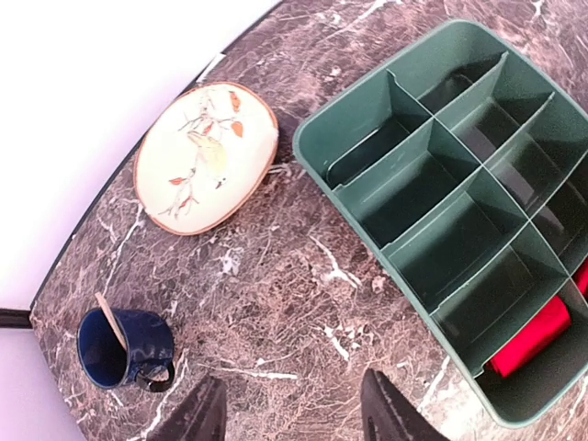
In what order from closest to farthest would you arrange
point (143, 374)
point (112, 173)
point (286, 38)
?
point (143, 374)
point (286, 38)
point (112, 173)

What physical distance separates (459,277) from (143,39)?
0.477m

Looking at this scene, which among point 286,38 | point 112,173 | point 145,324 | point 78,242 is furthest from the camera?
point 112,173

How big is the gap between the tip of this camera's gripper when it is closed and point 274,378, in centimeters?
23.5

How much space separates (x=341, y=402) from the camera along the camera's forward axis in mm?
271

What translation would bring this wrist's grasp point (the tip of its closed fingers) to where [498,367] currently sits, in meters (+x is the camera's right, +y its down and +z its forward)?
(0.174, 0.069, 0.112)

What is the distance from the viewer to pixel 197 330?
13.20 inches

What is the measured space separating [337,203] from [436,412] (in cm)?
22.3

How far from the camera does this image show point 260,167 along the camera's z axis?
1.086 ft

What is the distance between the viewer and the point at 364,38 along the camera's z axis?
36.2cm

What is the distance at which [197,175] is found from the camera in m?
0.370

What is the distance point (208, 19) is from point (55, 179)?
0.335 m

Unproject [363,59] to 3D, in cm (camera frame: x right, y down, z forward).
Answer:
(9.6, -20.4, 35.3)

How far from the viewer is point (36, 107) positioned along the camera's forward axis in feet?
0.987

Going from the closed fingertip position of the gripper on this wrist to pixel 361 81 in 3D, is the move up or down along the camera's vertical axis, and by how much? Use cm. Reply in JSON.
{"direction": "up", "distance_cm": 17.5}

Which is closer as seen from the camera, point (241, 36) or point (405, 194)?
point (405, 194)

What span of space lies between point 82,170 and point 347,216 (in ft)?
1.368

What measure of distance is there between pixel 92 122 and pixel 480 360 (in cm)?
52.9

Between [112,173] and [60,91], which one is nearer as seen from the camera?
[60,91]

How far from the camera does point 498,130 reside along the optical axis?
0.926 ft

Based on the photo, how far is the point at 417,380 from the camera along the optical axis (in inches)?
10.04

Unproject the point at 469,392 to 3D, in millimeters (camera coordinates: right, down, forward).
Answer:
(174, 163, 235)

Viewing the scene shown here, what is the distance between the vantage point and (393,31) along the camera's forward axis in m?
0.350

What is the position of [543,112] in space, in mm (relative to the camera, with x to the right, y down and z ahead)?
(249, -106, 223)

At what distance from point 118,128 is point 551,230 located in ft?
1.892

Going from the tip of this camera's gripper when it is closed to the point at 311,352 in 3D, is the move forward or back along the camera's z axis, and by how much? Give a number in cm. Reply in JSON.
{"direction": "forward", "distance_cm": 20.2}

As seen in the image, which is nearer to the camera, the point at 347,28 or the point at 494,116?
the point at 494,116
